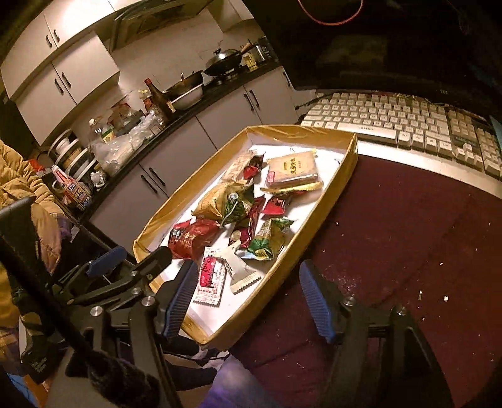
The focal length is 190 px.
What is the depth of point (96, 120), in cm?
74.9
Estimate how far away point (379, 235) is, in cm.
16.6
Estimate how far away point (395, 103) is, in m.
0.23
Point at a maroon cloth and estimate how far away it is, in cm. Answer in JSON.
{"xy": [405, 230], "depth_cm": 15.3}
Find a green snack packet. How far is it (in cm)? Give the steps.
Pixel: (269, 240)
Edges: (256, 259), (284, 217)
Size in pixels = √((284 - 256)² + (259 - 217)²) = 50 px
Real size ≈ 5.0 cm
Distance = focal length · real size / size in pixels = 190 · 5.0 / 50 = 19.0 cm
